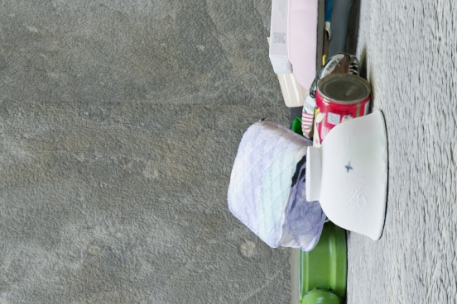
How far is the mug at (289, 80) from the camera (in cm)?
110.4
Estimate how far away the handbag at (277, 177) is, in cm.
96.6
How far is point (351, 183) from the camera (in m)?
0.651
